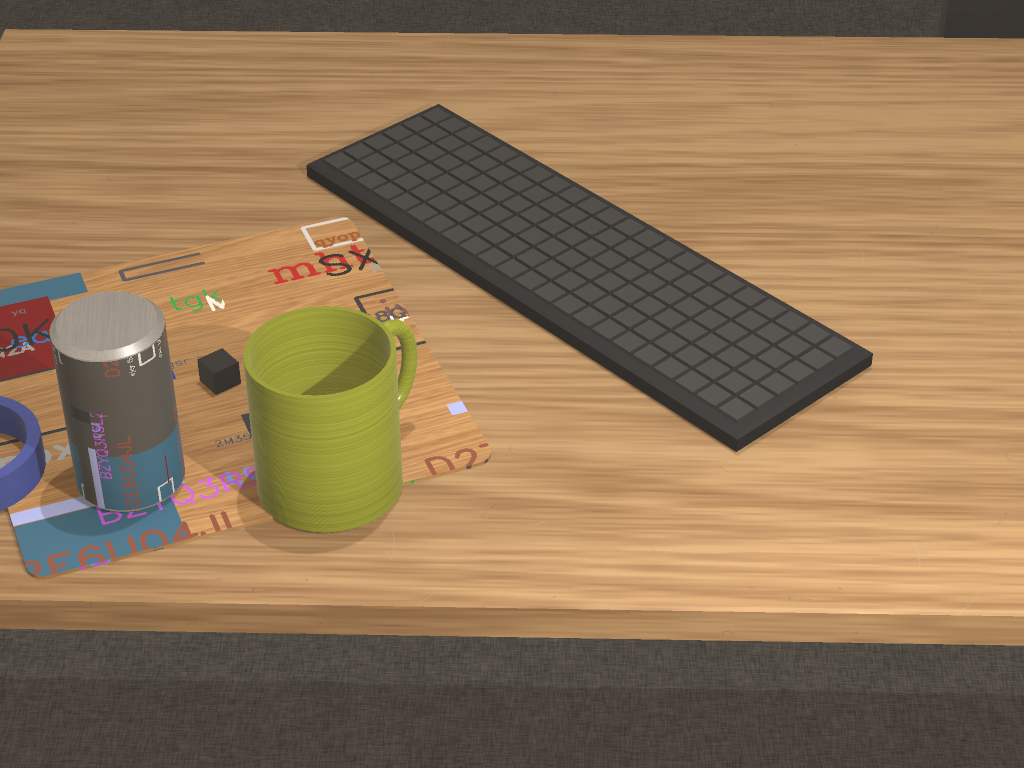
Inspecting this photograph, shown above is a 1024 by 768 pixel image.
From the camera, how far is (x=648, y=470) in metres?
1.27

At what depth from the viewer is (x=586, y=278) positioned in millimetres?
1408

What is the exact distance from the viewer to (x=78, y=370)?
117.3 cm

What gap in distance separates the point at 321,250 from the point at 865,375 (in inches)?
15.47

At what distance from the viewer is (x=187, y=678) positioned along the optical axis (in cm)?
243.1

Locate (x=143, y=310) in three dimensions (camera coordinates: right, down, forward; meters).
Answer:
(-0.214, -0.043, 1.197)

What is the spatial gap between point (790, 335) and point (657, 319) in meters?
0.09

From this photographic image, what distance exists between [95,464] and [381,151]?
41.6 cm

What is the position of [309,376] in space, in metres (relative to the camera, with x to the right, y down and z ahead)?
(-0.124, -0.005, 1.260)

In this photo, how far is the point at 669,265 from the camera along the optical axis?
141.8 centimetres

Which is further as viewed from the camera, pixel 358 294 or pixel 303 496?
pixel 358 294

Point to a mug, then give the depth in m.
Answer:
[330, 436], 1.182 m

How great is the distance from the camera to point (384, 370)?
118.4cm

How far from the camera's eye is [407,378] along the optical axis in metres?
1.28

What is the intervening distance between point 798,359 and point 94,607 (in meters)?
0.47

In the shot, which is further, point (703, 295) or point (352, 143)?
point (352, 143)

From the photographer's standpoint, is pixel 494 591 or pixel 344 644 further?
pixel 344 644

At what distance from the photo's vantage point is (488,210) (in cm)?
147.3

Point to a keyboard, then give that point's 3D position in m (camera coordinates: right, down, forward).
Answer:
[594, 275], at (0.056, -0.074, 1.409)
